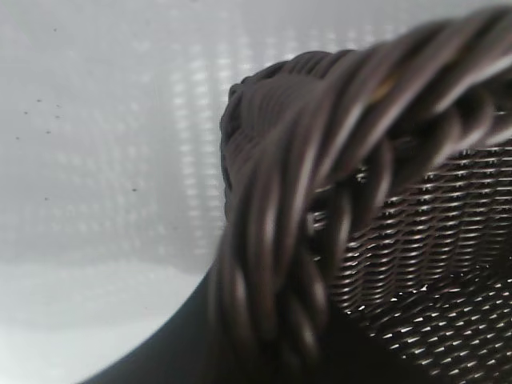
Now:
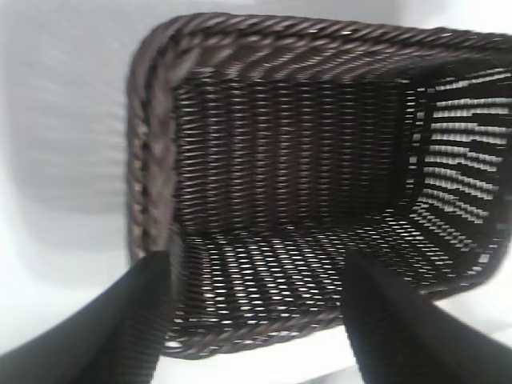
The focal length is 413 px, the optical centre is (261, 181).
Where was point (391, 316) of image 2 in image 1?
on the gripper
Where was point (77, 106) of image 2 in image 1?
[67, 125]
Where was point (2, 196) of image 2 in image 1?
out of view
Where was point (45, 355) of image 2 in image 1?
on the gripper
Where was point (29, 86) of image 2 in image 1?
out of view
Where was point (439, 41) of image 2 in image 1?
out of view
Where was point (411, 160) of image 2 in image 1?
out of view
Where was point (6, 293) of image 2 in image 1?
out of view
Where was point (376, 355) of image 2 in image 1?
on the gripper
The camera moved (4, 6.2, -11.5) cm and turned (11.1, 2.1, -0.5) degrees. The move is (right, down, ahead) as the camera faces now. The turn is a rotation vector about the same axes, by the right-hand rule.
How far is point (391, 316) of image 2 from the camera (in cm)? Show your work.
Same point in image 1: it moves with the camera, so can't triangulate
Depth by eye: about 8.9 cm
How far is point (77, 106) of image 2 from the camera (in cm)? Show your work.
Same point in image 1: (67, 125)
Lens distortion: small
With the camera's turn undone = (67, 125) rotated by (-11.1, -2.1, 0.5) degrees = (50, 203)
Parallax in y = 203 - 106 = 97 px
Pixels from centre = 203 - 181 = 22 px
Depth = (focal length * move down - pixels from centre * move ahead) / parallax = (413 * 6.2 - 22 * (-11.5)) / 97 = (2560.6 - (-253)) / 97 = 2813.6 / 97 = 29.0 cm
